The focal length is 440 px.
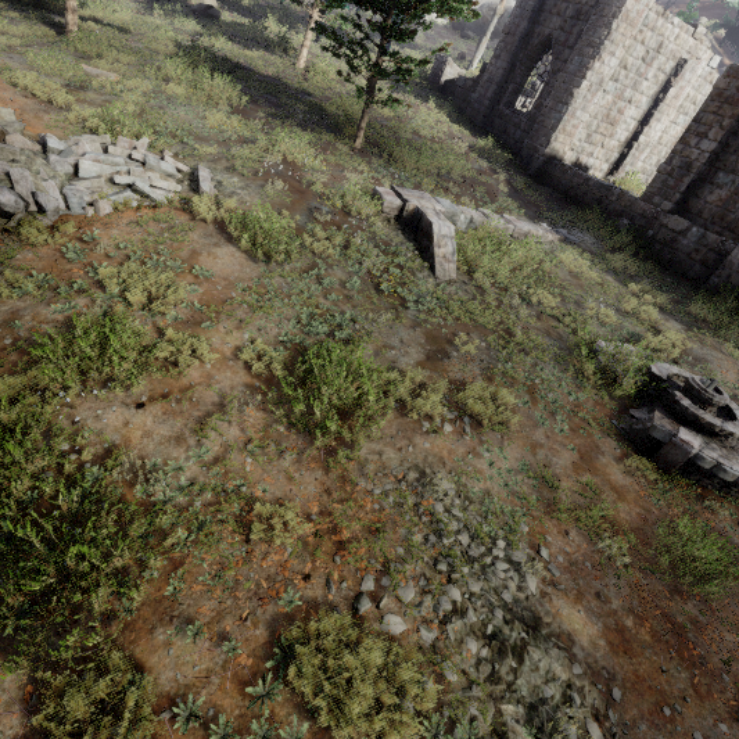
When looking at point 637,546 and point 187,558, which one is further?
point 637,546

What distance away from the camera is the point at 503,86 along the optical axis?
21489 millimetres

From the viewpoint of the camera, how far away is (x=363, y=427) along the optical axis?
715 cm

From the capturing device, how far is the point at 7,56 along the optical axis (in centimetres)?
1180

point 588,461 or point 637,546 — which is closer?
point 637,546

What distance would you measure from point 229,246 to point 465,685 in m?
8.25

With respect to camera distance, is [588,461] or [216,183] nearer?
[588,461]

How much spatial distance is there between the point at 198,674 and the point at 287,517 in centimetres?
179

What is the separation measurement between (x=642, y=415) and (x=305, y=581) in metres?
7.22

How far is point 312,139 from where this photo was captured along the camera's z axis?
14.4 meters

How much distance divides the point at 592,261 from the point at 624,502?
9.52m

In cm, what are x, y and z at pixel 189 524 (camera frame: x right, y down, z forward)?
(-217, 185, 525)

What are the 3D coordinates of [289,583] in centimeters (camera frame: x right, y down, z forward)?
(-94, 247, 515)

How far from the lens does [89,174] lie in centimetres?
893

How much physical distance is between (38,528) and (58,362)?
6.66 feet

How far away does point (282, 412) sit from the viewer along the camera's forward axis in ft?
21.9

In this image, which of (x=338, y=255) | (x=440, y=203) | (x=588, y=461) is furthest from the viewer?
(x=440, y=203)

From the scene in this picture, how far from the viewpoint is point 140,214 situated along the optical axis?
8929 millimetres

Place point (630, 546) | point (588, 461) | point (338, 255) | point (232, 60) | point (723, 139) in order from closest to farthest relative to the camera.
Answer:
point (630, 546)
point (588, 461)
point (338, 255)
point (723, 139)
point (232, 60)

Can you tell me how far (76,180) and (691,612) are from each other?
41.6ft

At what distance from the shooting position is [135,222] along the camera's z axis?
28.5 feet

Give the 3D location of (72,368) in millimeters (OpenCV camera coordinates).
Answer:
(-4155, -24, 5997)

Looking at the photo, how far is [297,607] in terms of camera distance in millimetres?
4988
